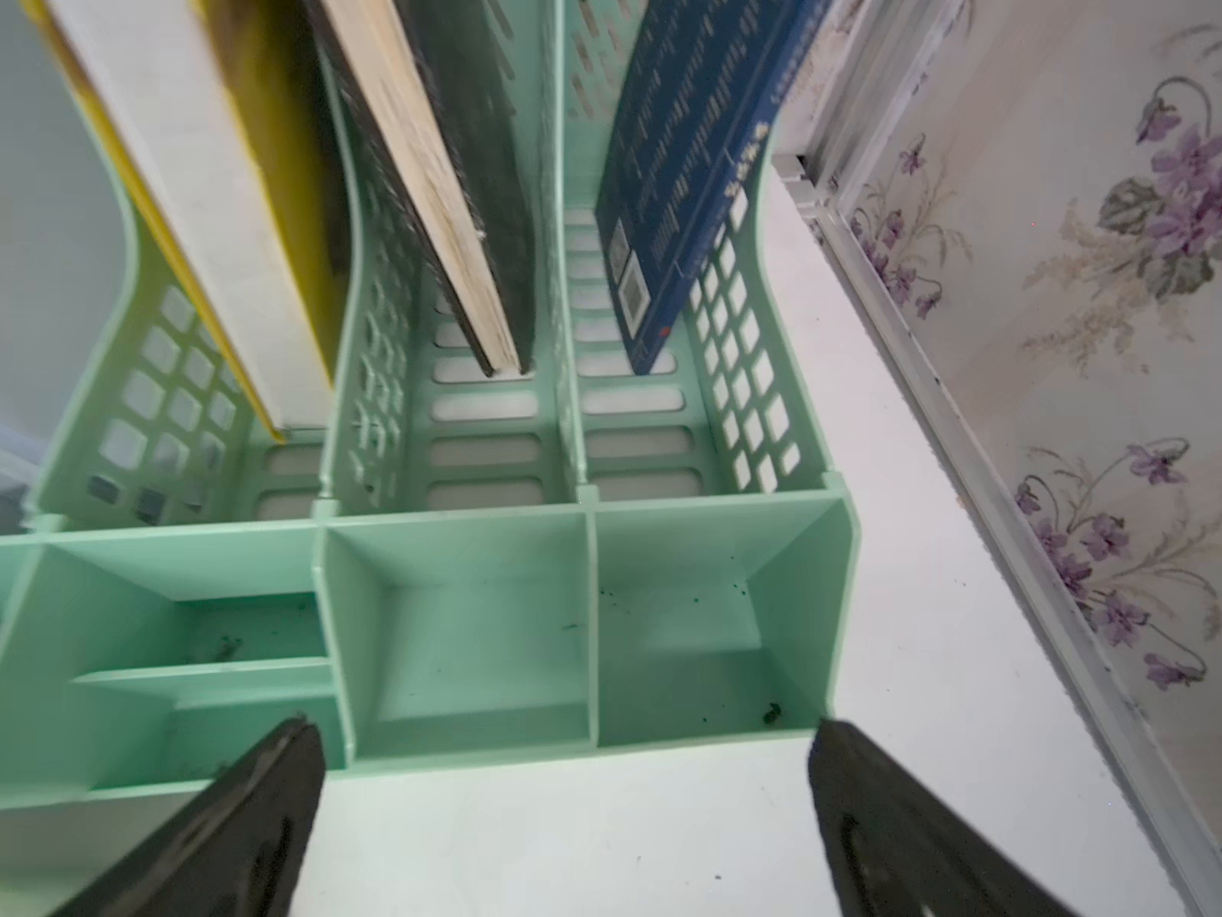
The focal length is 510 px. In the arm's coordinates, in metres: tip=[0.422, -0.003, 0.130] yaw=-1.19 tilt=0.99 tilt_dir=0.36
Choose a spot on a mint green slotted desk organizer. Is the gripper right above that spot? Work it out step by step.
Mint green slotted desk organizer: pixel (469, 636)
Where the gripper would land: (542, 763)
Gap right in the picture ~ -0.028 m
Gap up in the picture ~ 0.039 m
Picture right, in the arm's axes = (cos(yaw), sin(yaw)) = (cos(-1.19), sin(-1.19)) = (0.372, -0.928)
Picture up, in the arm's axes = (-sin(yaw), cos(yaw)) = (0.928, 0.372)
Move = gap right * picture right + gap up * picture up = -0.028 * (0.372, -0.928) + 0.039 * (0.928, 0.372) = (0.026, 0.040) m
Goal = tip + move = (0.422, -0.003) + (0.026, 0.040) = (0.448, 0.037) m
Distance to move = sqrt(0.026**2 + 0.040**2) = 0.048 m
Lined up (within 0.02 m)? 0.048 >= 0.02, so no
